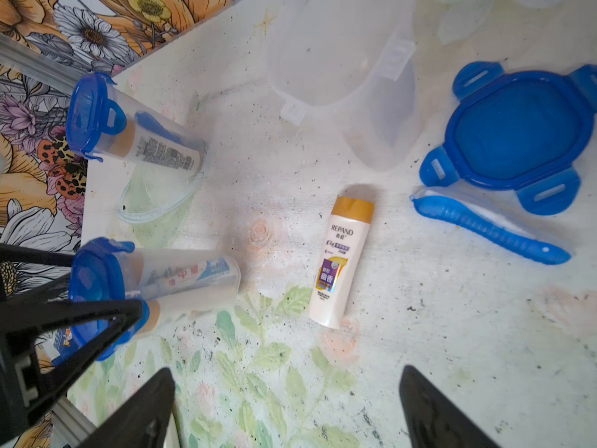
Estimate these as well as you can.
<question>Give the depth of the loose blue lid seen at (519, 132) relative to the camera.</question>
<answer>Approx. 20.8cm.</answer>
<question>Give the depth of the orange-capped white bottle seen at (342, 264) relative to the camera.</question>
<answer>Approx. 24.2cm.</answer>
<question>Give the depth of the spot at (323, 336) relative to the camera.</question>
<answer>Approx. 27.1cm.</answer>
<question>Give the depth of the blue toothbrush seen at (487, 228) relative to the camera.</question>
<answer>Approx. 20.6cm.</answer>
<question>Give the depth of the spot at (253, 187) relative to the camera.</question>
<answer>Approx. 33.6cm.</answer>
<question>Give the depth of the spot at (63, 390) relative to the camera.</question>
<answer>Approx. 14.7cm.</answer>
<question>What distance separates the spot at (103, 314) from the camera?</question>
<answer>Approx. 16.4cm.</answer>
